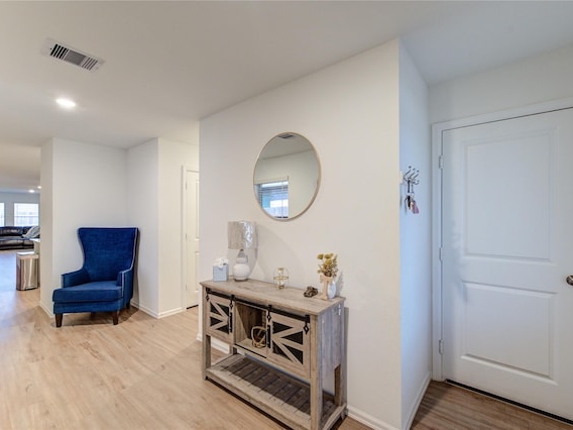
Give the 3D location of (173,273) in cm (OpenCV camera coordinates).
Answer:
(-157, 80, 379)

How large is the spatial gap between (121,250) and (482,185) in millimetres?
4359

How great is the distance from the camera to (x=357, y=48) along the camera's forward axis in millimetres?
1731

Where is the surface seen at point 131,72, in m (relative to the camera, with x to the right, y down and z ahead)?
(-1.15, -1.06, 2.04)

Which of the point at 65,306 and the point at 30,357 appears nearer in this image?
the point at 30,357

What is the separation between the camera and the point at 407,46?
67.4 inches

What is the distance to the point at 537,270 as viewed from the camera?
1818 millimetres

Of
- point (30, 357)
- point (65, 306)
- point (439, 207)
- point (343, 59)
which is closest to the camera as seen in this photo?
point (343, 59)

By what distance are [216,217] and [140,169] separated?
1996mm

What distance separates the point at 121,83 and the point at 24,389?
249cm

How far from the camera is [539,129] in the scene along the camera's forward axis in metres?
1.79

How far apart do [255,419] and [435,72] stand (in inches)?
109

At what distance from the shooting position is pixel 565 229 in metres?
1.72

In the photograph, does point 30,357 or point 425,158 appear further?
point 30,357

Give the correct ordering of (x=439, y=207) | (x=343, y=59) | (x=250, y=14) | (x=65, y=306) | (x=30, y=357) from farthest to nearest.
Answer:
(x=65, y=306)
(x=30, y=357)
(x=439, y=207)
(x=343, y=59)
(x=250, y=14)

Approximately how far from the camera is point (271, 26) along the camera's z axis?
155cm

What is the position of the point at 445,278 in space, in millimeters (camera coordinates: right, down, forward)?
(1292, 512, 2171)

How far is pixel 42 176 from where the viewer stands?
4034mm

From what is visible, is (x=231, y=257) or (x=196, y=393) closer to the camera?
(x=196, y=393)

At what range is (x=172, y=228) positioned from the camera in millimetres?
3780

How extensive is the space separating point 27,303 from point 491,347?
19.4 ft

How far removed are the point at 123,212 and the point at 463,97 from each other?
15.1 feet

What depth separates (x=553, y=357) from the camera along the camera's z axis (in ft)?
5.79
